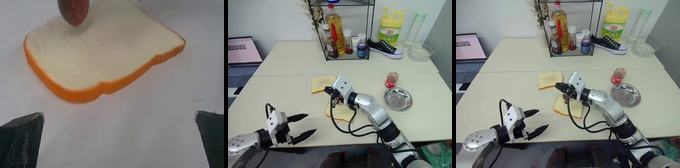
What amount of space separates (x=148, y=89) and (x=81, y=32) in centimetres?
8.6

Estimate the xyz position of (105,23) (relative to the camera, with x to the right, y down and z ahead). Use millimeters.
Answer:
(-7, -61, 230)

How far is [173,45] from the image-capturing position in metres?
0.219

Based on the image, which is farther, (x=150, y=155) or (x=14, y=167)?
(x=150, y=155)

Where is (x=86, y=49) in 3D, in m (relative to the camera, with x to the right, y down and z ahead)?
(-0.024, -0.031, 0.204)

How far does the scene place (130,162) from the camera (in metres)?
0.147

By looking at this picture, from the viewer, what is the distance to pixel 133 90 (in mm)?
190

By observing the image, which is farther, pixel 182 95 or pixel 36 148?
pixel 182 95

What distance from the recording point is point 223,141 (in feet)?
0.265

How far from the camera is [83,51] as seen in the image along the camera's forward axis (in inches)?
7.94

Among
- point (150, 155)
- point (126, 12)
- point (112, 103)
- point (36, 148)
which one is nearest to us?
point (36, 148)

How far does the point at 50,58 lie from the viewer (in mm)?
193

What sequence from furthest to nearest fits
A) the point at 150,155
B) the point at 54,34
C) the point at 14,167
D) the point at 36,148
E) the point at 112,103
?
the point at 54,34
the point at 112,103
the point at 150,155
the point at 36,148
the point at 14,167

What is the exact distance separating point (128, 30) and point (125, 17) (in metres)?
0.022

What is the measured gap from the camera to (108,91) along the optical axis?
184 millimetres

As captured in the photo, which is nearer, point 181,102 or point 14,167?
point 14,167

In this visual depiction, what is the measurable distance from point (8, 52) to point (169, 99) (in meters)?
0.153

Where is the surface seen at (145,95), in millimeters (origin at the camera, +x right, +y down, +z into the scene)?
(28, 10, 188)

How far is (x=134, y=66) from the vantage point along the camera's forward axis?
196 mm

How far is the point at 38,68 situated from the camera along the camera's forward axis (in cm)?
18.6

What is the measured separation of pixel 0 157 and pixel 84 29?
178 mm

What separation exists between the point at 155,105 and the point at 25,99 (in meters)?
0.105

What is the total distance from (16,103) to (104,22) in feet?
0.391
